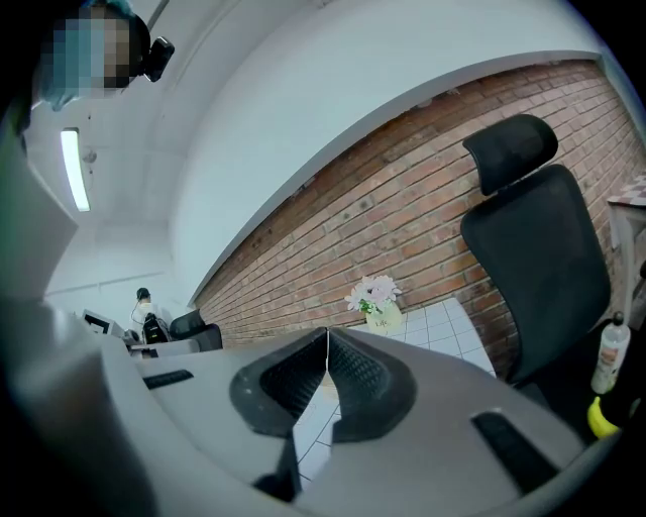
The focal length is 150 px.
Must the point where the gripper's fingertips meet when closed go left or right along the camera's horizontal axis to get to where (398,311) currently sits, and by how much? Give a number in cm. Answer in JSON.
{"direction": "right", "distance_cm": 25.8}

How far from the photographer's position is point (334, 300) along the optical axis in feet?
2.322

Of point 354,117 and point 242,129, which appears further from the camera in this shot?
point 242,129

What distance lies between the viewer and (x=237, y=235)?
84.5cm

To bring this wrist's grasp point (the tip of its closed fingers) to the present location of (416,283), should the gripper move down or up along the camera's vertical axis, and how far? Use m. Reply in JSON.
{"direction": "down", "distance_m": 0.051}

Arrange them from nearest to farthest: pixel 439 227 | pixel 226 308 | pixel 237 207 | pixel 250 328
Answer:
pixel 439 227, pixel 237 207, pixel 250 328, pixel 226 308

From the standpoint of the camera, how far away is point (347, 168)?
59.7 cm

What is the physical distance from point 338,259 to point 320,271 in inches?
4.56

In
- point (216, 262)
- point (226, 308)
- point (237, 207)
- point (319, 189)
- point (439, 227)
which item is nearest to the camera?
point (439, 227)

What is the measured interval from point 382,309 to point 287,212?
2.148 ft

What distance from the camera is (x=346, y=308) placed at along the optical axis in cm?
68.1

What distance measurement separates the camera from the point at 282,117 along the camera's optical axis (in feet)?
1.839

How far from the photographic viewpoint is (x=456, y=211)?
16.58 inches

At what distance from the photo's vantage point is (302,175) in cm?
59.9

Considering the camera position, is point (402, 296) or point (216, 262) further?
point (216, 262)

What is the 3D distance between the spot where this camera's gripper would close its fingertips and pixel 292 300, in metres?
0.796

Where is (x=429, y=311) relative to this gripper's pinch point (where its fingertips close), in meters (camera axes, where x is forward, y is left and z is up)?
(0.336, -0.358, -0.137)

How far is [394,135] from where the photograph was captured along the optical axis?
0.482m

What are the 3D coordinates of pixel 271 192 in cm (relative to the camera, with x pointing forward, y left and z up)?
(64.2, 24.7, 28.6)

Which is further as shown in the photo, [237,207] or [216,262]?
[216,262]

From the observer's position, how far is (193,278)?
1484 millimetres

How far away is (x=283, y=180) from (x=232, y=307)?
1.289m

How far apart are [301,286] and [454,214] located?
75.4 centimetres

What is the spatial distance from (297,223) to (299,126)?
17.66 inches

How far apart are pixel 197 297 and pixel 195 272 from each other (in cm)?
102.7

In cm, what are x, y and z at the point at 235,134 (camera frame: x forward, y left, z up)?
(74.3, 57.5, 77.3)

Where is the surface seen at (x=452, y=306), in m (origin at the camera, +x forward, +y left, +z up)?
(0.387, -0.401, -0.161)
